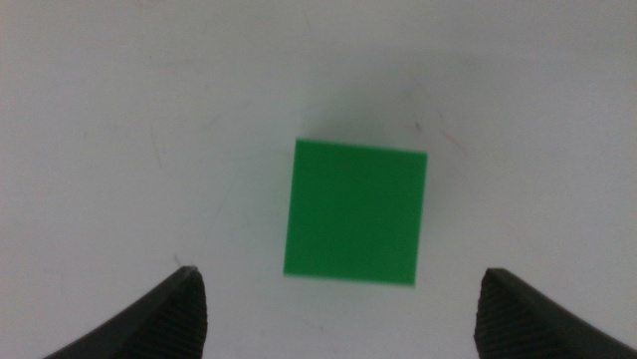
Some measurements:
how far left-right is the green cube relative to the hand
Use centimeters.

0.7 cm right

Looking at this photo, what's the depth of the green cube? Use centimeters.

16.7 cm

